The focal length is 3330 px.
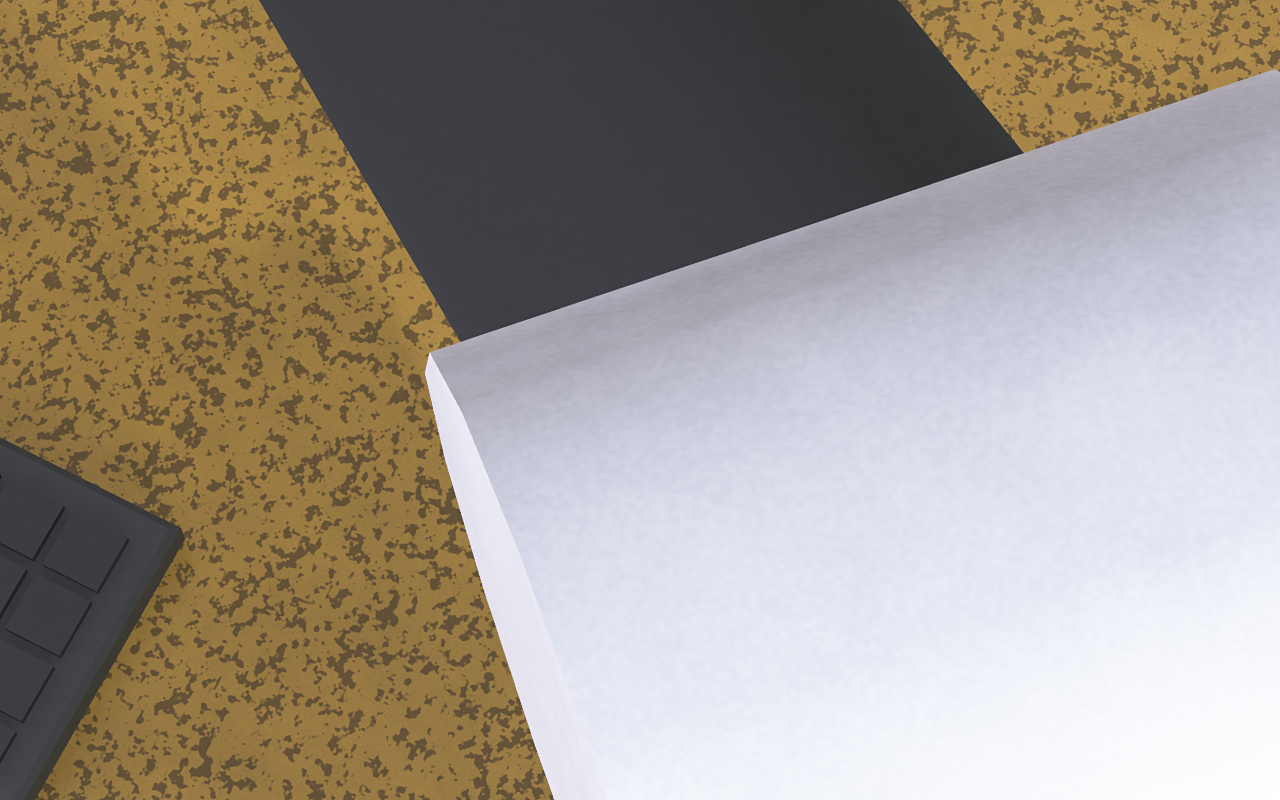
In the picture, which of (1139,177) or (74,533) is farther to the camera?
(74,533)

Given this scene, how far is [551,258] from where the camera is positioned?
31.3cm

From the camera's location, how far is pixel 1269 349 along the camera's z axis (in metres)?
0.271

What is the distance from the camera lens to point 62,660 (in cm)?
84.7

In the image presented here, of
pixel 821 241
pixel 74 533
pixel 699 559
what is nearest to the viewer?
pixel 699 559

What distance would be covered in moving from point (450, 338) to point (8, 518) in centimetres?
12.6

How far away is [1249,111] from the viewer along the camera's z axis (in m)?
0.293

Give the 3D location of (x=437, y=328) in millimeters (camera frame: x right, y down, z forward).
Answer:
(-54, -19, 892)

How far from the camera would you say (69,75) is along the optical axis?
914mm

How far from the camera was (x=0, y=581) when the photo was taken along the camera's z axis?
851 millimetres

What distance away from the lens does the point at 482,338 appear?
291mm

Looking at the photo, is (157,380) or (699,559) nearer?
(699,559)

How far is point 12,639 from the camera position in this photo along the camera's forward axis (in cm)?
84.9

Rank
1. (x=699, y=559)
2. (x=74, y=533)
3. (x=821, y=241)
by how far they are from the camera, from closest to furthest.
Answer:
(x=699, y=559)
(x=821, y=241)
(x=74, y=533)

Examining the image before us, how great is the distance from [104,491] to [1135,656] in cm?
62.3

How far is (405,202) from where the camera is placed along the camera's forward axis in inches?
13.45

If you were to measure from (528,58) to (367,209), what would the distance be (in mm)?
582

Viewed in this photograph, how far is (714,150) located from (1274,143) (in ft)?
0.172

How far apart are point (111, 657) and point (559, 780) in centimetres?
55.6

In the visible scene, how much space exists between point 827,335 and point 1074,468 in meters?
0.024

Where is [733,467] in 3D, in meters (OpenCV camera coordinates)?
(0.008, 0.005, 0.268)

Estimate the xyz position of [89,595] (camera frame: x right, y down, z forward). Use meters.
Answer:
(-0.141, 0.050, 0.853)
